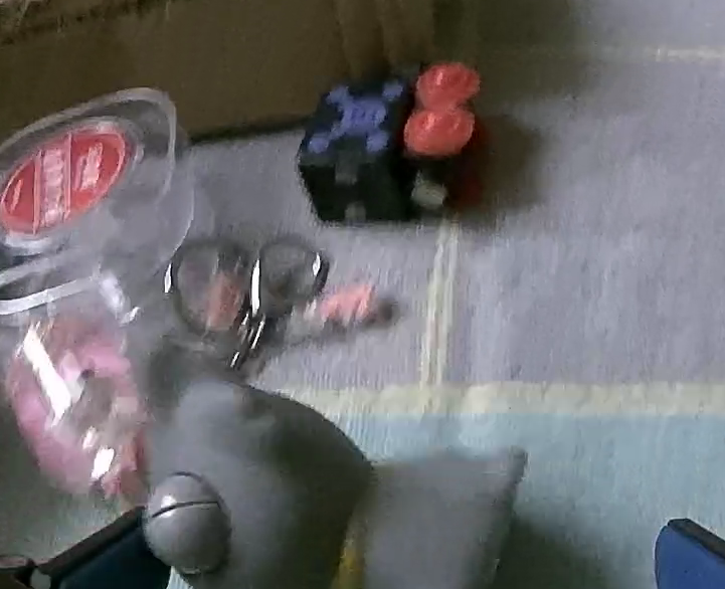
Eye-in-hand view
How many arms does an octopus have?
Eight
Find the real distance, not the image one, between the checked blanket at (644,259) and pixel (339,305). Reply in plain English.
The checked blanket at (644,259) and pixel (339,305) are 8.6 centimetres apart.
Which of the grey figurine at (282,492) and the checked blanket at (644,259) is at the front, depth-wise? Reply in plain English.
In the comparison between the grey figurine at (282,492) and the checked blanket at (644,259), the closer to the camera is the grey figurine.
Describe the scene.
Several small items lie on a pale grey and light green cloth with yellowish stripes. A grey toy-like object is in the foreground, with clear plastic packaging holding something pink to its left and a pair of metal rings behind it. Further back, a black cube with a red attachment sits near a brown box-like surface.
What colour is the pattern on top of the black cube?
Bluish purple
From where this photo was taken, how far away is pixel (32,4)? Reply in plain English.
The z-distance from the camera to pixel (32,4) is 21.6 centimetres.
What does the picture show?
A slightly blurry close view of a grey toy-like object, clear plastic packaging, metal rings and a black cube with a red part on a striped cloth.
